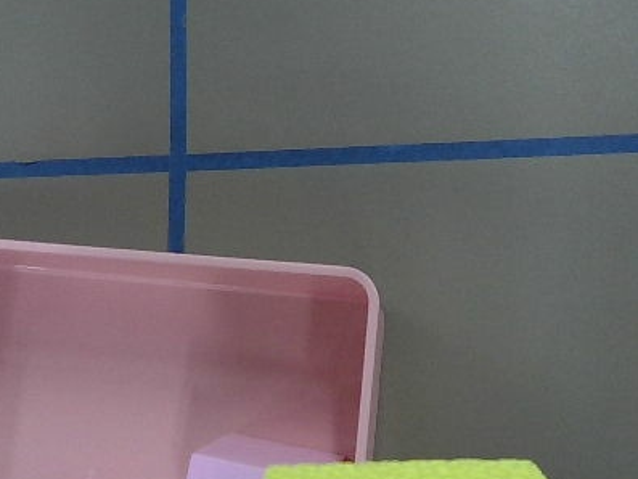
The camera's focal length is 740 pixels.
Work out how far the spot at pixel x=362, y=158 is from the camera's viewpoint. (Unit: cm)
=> 41.1 cm.
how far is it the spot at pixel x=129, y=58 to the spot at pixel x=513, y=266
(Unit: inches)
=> 10.0 in.
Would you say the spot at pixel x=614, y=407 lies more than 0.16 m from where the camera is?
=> Yep.
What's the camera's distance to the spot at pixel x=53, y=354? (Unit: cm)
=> 43.0 cm.
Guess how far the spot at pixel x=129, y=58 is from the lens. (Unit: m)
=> 0.445 m.
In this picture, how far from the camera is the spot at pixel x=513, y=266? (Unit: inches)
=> 15.2 in.
